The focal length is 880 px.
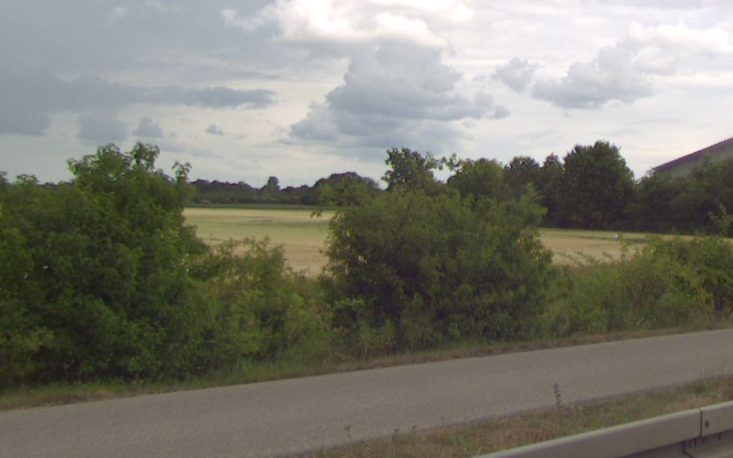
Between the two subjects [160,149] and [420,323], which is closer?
[160,149]

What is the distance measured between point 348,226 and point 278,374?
9.89 feet

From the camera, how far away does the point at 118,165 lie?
1010 centimetres

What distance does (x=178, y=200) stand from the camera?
9.57 m

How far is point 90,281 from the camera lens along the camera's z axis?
8.91 m

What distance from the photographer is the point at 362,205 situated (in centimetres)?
1190

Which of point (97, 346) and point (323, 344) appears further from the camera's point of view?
point (323, 344)

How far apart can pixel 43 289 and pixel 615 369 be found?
5.84 m

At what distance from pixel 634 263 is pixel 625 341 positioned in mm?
3598

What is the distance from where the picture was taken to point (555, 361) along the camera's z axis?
967cm

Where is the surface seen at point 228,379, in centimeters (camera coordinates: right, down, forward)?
(-136, 146, 900)

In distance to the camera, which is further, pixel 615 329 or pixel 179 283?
pixel 615 329

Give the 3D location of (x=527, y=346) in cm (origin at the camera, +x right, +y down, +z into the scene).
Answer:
(205, 143, 1094)

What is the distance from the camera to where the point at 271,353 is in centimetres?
982

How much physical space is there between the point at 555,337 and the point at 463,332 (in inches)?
49.5

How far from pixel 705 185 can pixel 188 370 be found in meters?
62.1

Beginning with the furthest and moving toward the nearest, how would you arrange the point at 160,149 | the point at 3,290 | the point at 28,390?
the point at 160,149, the point at 3,290, the point at 28,390

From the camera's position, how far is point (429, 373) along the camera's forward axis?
349 inches

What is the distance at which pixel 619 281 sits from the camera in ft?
46.8

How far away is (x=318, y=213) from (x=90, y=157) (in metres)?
3.43

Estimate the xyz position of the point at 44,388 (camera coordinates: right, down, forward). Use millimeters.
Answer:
(-2707, 1306, 7783)

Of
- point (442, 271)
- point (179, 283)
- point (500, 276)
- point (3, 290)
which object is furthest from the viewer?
point (500, 276)

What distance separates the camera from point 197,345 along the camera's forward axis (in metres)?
9.18
